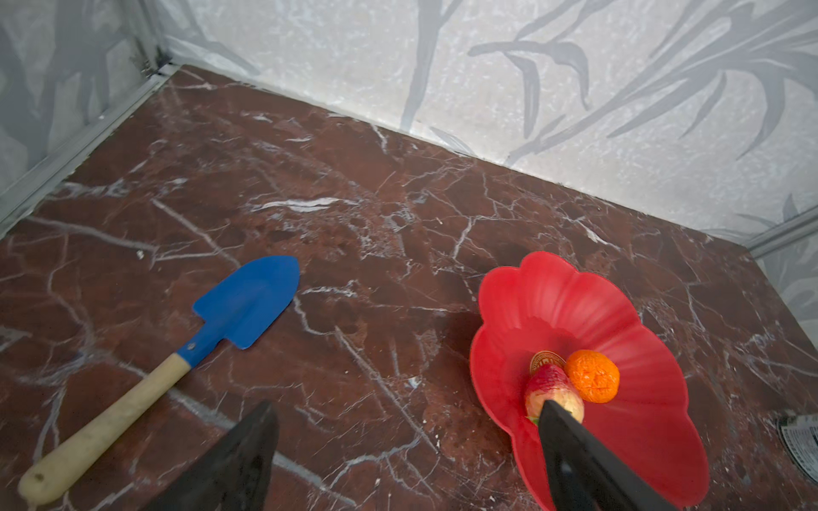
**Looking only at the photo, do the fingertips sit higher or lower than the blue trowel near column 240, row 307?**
lower

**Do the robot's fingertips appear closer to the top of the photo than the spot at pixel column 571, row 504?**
yep

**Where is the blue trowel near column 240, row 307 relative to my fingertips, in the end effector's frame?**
15.0 centimetres left, 7.0 centimetres down, 15.4 centimetres forward

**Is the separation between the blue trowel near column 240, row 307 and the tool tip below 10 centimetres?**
nope

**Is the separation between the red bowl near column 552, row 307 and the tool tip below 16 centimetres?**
nope

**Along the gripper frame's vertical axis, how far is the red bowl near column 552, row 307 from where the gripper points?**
12.9 centimetres down

